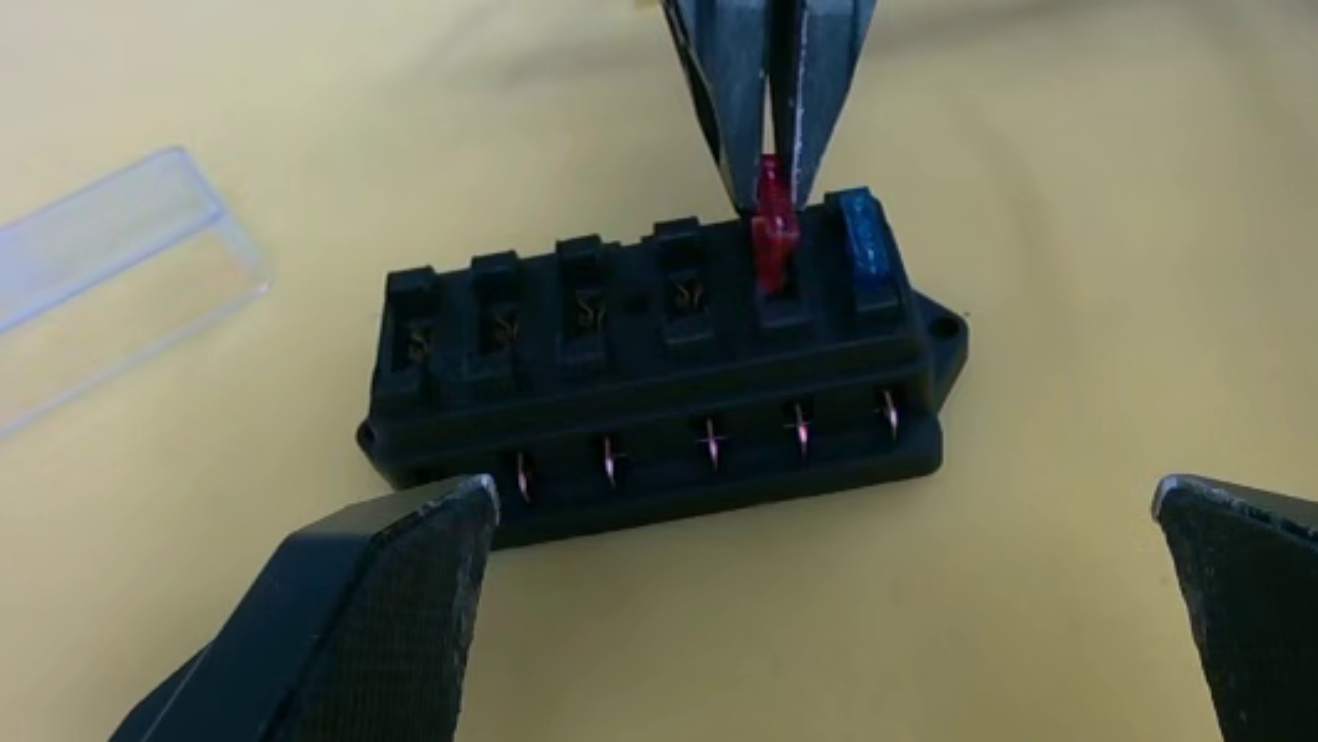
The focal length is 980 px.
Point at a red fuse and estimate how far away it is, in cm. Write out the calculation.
Pixel: (773, 246)
Opposite edges: (774, 155), (774, 294)
Size in pixels = 294 - 155 = 139 px
Real size: about 2.1 cm
Depth = focal length * real size / size in pixels = 980 * 2.1 / 139 = 14.8 cm
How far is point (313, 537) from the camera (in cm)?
7.5
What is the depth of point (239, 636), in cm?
6.6
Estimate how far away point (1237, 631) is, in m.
0.09
